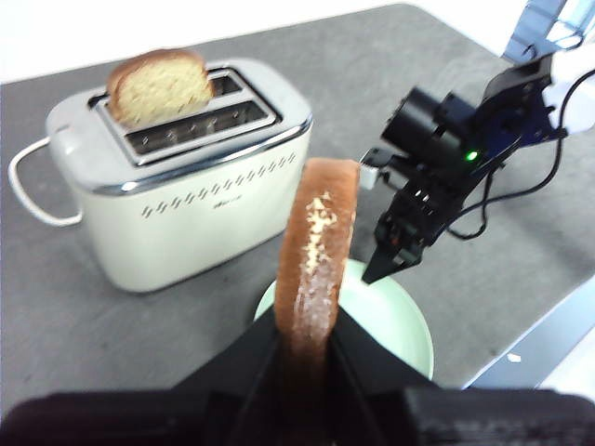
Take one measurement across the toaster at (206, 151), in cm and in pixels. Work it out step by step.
Actual span ~ 24.5 cm
Opposite edges: (81, 208), (308, 107)
Span in pixels = sqrt((308 - 81)**2 + (208 - 107)**2) = 248 px
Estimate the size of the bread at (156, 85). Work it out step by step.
Actual span ~ 9.9 cm
Opposite edges: (110, 99), (206, 72)
Span in pixels = sqrt((206 - 110)**2 + (99 - 72)**2) = 100 px
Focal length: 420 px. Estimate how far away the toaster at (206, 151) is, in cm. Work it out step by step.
Depth = focal length * actual span / span in pixels = 420 * 24.5 / 248 = 41.5 cm
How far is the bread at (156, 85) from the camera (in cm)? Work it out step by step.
Depth = focal length * actual span / span in pixels = 420 * 9.9 / 100 = 41.6 cm
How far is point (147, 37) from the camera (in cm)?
81.3
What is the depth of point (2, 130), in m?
0.637
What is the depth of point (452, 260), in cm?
58.3
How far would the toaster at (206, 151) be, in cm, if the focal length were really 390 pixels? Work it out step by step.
Depth = focal length * actual span / span in pixels = 390 * 24.5 / 248 = 38.5 cm
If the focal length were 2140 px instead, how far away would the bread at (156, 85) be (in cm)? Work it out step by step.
Depth = focal length * actual span / span in pixels = 2140 * 9.9 / 100 = 211.9 cm
